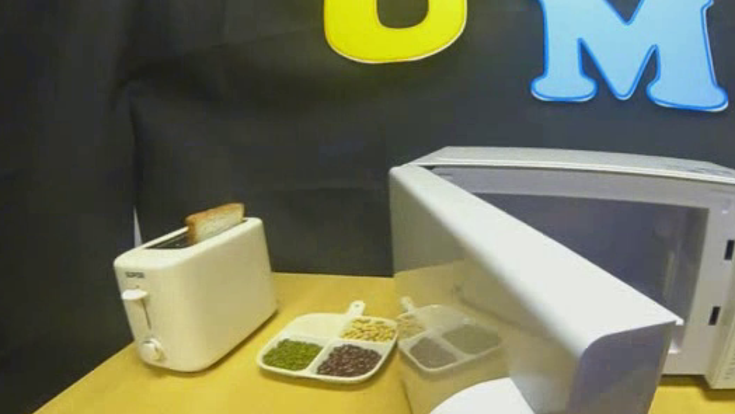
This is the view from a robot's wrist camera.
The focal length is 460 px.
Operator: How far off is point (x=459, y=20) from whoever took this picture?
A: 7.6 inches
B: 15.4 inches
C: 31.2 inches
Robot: C
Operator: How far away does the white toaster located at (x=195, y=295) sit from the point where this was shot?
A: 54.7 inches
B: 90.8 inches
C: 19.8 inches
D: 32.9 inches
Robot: C
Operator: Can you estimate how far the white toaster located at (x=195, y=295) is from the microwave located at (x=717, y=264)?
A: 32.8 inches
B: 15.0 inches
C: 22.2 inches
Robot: C
